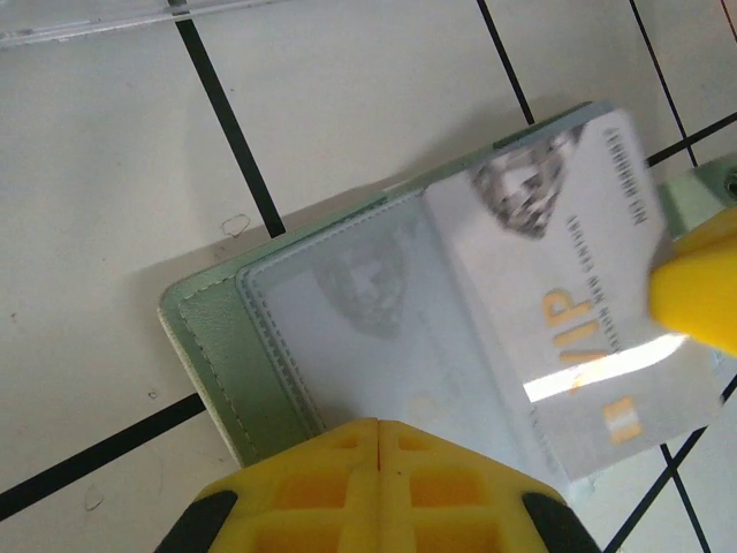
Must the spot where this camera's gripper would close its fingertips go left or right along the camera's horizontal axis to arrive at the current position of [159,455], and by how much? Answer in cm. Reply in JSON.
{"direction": "left", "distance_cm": 4.0}

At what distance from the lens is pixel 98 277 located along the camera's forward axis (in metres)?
0.083

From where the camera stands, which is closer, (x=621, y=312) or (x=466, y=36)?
(x=621, y=312)

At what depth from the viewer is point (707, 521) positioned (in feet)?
0.540

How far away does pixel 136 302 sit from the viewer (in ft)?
0.282

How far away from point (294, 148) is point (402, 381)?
0.060 metres

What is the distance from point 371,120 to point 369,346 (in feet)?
0.197

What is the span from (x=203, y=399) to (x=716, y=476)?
0.193 m

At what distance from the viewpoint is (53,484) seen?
7.6 cm

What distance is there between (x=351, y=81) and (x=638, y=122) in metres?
0.135

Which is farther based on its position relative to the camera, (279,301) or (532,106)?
(532,106)

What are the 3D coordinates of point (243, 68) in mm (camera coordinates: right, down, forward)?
(-28, -48, 104)

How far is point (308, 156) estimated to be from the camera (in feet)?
0.357

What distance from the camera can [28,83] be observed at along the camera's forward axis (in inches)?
3.26

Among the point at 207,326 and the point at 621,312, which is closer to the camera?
the point at 207,326

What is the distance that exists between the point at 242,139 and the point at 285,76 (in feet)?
0.069

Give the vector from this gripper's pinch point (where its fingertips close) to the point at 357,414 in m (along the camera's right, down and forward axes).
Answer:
(-0.003, -0.006, 0.002)

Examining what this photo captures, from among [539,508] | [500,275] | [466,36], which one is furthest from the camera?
[466,36]

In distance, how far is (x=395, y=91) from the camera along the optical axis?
125 millimetres

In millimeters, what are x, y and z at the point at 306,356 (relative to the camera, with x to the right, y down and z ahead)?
(-12, 16, 93)

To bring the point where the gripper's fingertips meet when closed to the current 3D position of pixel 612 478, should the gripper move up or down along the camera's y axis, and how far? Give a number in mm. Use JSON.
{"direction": "down", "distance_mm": 29}

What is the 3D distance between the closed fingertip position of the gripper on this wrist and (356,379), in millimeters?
14

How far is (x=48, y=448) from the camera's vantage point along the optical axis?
0.249 feet

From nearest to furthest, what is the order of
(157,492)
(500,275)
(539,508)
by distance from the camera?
(539,508) < (157,492) < (500,275)

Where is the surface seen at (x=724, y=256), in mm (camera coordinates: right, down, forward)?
(79, -5, 99)

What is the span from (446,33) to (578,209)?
0.229ft

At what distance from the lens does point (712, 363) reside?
0.393 feet
